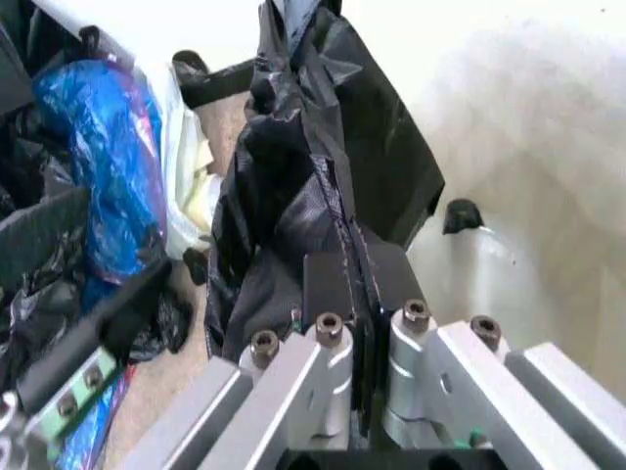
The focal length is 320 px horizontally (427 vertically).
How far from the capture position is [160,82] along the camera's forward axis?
57.9 centimetres

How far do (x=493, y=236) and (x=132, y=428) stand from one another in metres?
0.654

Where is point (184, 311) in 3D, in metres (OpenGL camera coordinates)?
(-0.220, -0.099, -0.565)

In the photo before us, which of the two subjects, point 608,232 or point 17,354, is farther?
point 17,354

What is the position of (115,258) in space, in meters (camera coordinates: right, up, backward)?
(-0.324, -0.026, -0.533)

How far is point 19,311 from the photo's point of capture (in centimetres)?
45.4

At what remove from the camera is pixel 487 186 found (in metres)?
0.366

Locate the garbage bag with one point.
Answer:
(313, 166)

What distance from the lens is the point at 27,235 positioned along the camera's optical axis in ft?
0.624

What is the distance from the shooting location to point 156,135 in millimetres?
547

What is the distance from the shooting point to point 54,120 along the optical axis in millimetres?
515

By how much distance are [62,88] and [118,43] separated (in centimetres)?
12.7

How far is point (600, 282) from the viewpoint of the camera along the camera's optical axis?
30.7 cm

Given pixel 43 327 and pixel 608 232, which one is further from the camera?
pixel 43 327

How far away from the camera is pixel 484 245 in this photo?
1.198ft

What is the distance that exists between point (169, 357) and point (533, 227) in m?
0.583

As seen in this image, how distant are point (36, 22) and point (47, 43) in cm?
2.7

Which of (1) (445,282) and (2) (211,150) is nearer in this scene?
(1) (445,282)
